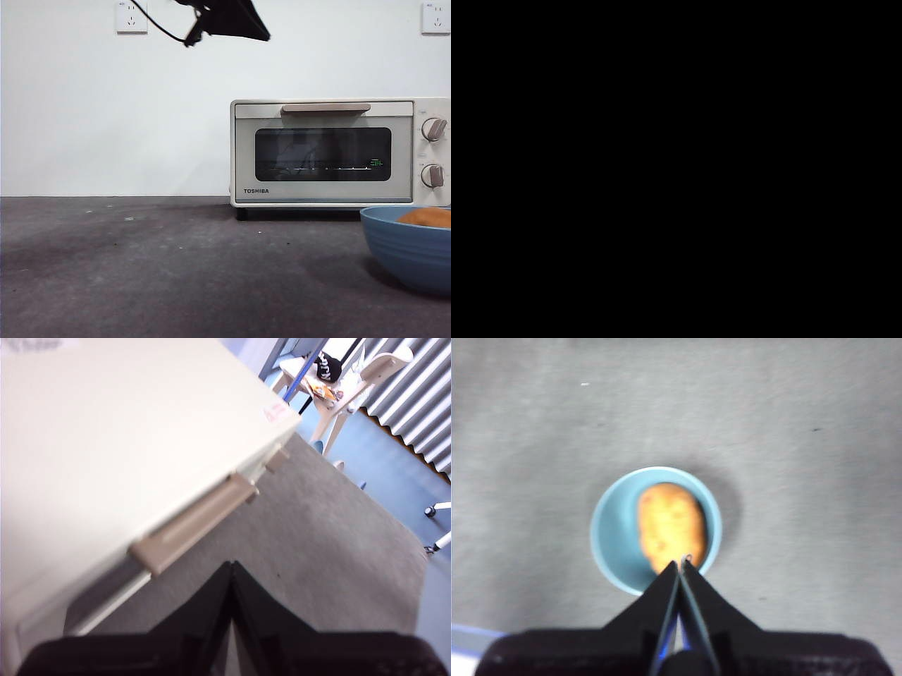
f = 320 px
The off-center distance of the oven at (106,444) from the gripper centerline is 9 cm left.
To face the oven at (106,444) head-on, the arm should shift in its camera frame up.
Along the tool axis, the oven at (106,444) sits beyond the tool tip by 14 cm.
